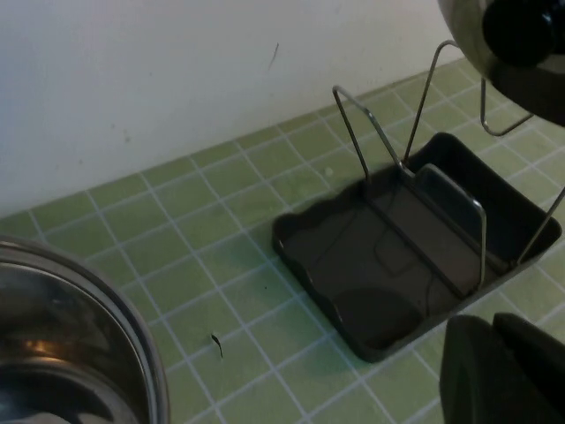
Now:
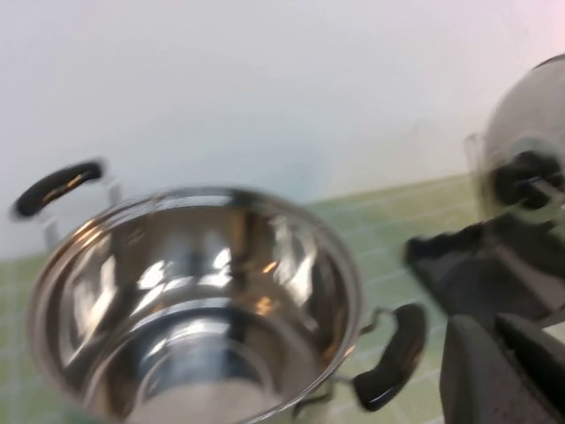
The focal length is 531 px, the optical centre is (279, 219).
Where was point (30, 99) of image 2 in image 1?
out of view
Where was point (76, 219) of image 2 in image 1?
out of view
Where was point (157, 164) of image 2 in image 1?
out of view
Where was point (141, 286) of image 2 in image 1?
out of view
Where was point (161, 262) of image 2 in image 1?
out of view
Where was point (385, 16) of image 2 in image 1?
out of view
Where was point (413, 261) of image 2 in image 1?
[283, 241]
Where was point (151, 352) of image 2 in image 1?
out of view
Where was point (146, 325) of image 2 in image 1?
out of view
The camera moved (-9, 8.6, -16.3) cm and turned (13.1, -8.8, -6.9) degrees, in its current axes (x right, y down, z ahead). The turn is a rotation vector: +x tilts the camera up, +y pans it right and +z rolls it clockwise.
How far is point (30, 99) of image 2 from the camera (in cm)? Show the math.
Match in image 1: out of view, so can't triangulate
Estimated depth ≈ 51.4 cm
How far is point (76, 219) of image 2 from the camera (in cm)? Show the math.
Match in image 1: out of view, so can't triangulate
Estimated depth ≈ 60.4 cm
